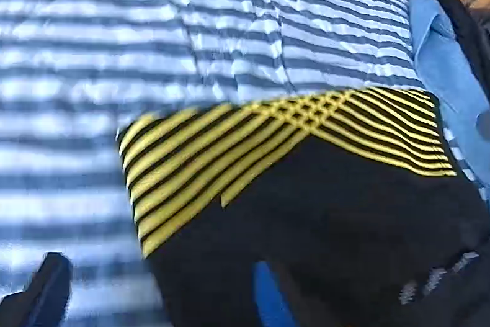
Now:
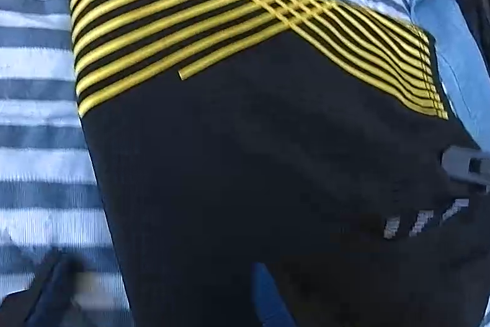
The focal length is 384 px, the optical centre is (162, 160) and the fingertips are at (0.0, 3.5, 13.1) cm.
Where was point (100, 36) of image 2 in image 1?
[152, 184]
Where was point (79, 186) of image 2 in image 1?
[148, 312]
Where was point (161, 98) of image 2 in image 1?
[207, 227]
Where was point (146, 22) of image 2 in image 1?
[188, 161]
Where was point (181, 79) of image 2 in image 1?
[222, 206]
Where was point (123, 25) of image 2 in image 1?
[170, 168]
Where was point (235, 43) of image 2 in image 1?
[265, 160]
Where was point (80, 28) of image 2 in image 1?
[134, 176]
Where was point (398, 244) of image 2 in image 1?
[413, 307]
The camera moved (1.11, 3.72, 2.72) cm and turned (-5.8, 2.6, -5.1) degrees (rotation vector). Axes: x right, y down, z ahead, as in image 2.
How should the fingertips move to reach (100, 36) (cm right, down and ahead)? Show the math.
Match in image 1: (152, 184)
Lens distortion: small
With the camera's turn undone = (152, 184) rotated by (5.8, -2.6, 5.1) degrees = (134, 143)
Parallax in y = 143 - 36 = 107 px
Pixels from centre = 143 - 160 = -17 px
Depth = (focal length · move down - pixels from centre · move ahead) / parallax = (384 · 3.72 - (-17) · 2.72) / 107 = (1428.48 - (-46.24)) / 107 = 1474.72 / 107 = 13.8 cm
Right of the camera ≈ -2.3 cm
Down from the camera ≈ -4.7 cm
Offset = (right, down, depth) - fingertips = (-2.3, -4.7, 13.8) - (0.0, 3.5, 13.1) = (-2.3, -8.2, 0.7) cm
Between the fingers? no
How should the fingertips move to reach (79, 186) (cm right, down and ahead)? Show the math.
Match in image 1: (148, 312)
Lens distortion: too large to triangulate
Estimated depth ≈ 12.9 cm
Right of the camera = (x - centre x) · depth / focal length = (79 - 162) · 12.9 / 384 = -2.8 cm
Down from the camera = (y - centre y) · depth / focal length = (186 - 160) · 12.9 / 384 = 0.9 cm
Offset = (right, down, depth) - fingertips = (-2.8, 0.9, 12.9) - (0.0, 3.5, 13.1) = (-2.8, -2.6, -0.2) cm
Between the fingers? no
